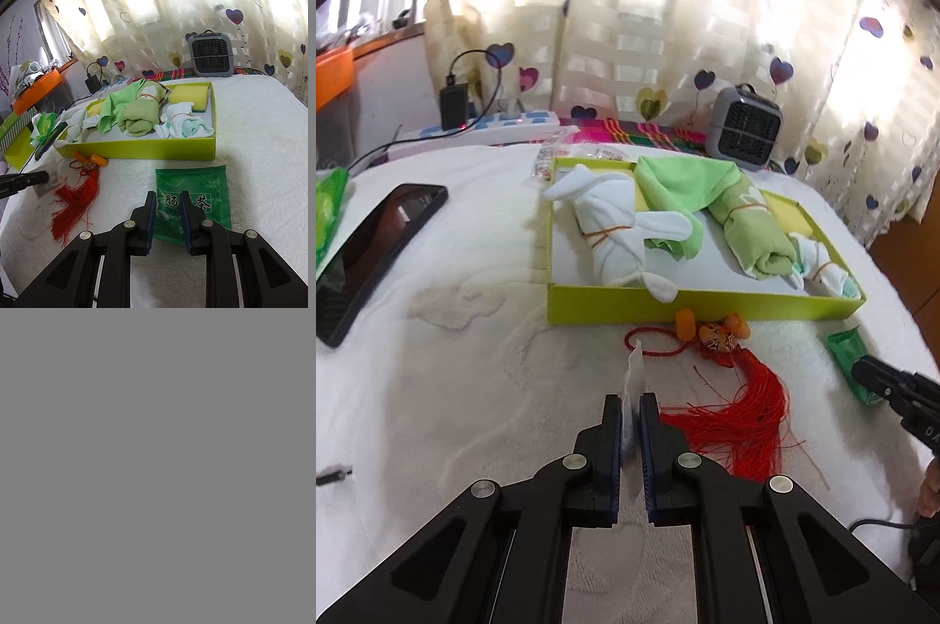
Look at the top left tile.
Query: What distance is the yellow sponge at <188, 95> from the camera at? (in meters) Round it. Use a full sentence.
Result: The camera sees the yellow sponge at <188, 95> at a depth of 0.21 m.
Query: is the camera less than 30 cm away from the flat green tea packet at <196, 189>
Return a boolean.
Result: true
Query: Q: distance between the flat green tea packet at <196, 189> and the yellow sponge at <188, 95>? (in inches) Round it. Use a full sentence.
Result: Measured point to point, the flat green tea packet at <196, 189> and the yellow sponge at <188, 95> are 6 in apart.
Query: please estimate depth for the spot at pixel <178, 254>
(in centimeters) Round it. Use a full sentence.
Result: The z-distance from the camera to the spot at pixel <178, 254> is 10 cm.
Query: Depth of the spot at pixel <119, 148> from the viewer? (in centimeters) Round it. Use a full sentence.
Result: From the lens, the spot at pixel <119, 148> is about 18 cm away.
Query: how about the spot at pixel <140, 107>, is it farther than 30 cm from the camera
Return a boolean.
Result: false
